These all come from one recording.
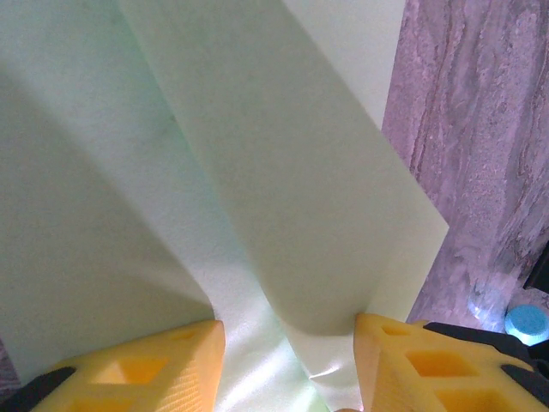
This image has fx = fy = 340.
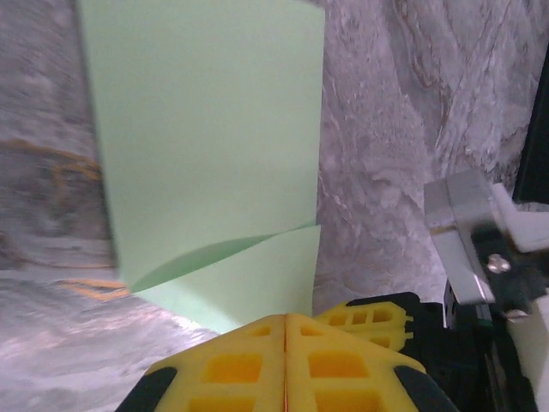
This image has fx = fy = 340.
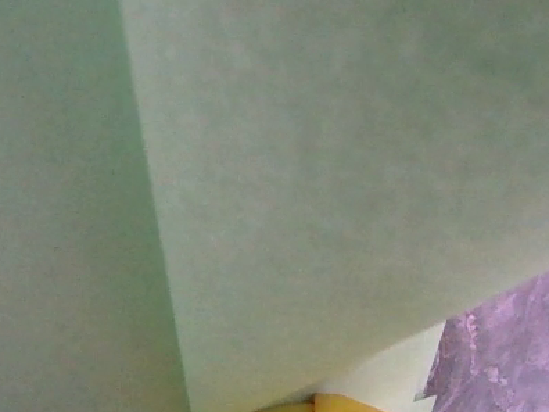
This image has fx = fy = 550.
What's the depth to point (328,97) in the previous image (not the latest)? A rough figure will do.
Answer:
Its depth is about 16 centimeters.
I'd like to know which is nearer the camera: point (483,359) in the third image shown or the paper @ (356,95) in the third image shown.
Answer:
That's the paper @ (356,95) in the third image shown.
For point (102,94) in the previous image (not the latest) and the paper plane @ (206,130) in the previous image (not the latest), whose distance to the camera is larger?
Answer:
The paper plane @ (206,130) in the previous image (not the latest) is the more distant one.
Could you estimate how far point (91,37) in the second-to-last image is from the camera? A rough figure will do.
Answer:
10 centimeters from the camera.
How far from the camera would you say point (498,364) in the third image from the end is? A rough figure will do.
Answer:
Approximately 6 centimeters.
